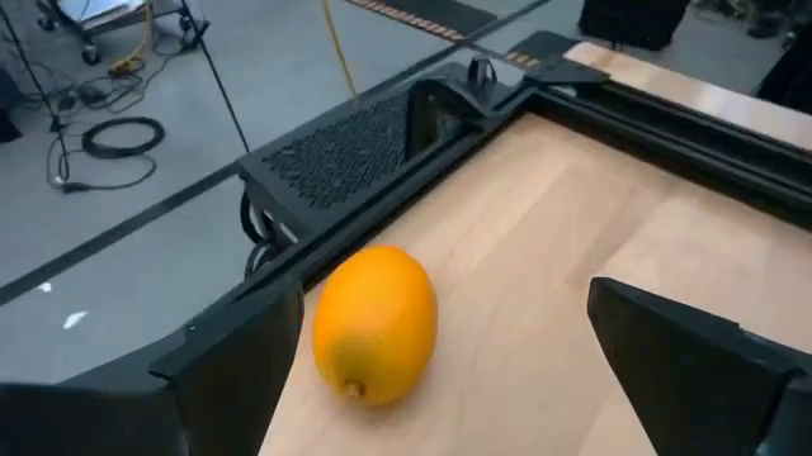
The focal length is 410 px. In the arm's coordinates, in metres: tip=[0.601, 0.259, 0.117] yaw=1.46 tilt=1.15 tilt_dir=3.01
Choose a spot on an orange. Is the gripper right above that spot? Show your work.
Orange: at (376, 308)
Where the gripper would land: (420, 447)
Offset right in the image ≈ -0.021 m
Offset up in the image ≈ 0.037 m
Image right, in the arm's axes = (cos(yaw), sin(yaw)) = (cos(1.46), sin(1.46)) = (0.111, 0.994)
Image up, in the arm's axes = (-sin(yaw), cos(yaw)) = (-0.994, 0.111)
Move = offset right × image right + offset up × image up = -0.021 × (0.111, 0.994) + 0.037 × (-0.994, 0.111) = (-0.039, -0.017) m
New position = tip + move = (0.601, 0.259) + (-0.039, -0.017) = (0.562, 0.242) m
Distance to move = √((-0.039)² + (-0.017)²) = 0.043 m
Lined up (within 0.02 m)? 0.043 ≥ 0.02, so no
